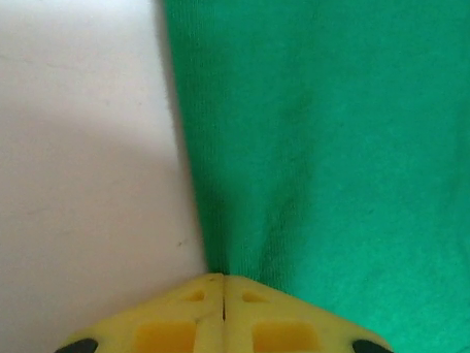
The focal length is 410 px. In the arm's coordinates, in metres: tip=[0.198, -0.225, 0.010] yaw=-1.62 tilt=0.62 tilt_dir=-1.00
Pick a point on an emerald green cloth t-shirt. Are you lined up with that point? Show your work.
Emerald green cloth t-shirt: pixel (341, 34)
Going straight down, the gripper lands at: (217, 294)
Offset right in the picture ≈ 0.036 m
Offset up in the picture ≈ 0.062 m
Picture right, in the arm's axes = (cos(yaw), sin(yaw)) = (cos(-1.62), sin(-1.62)) = (-0.049, -0.999)
Picture up, in the arm's axes = (-sin(yaw), cos(yaw)) = (0.999, -0.049)
Move = offset right × picture right + offset up × picture up = 0.036 × (-0.049, -0.999) + 0.062 × (0.999, -0.049) = (0.060, -0.039) m
Goal = tip + move = (0.198, -0.225) + (0.060, -0.039) = (0.258, -0.264) m
Length of the move = √(0.060² + (-0.039)²) = 0.072 m
Lined up (within 0.02 m)? 0.072 ≥ 0.02, so no
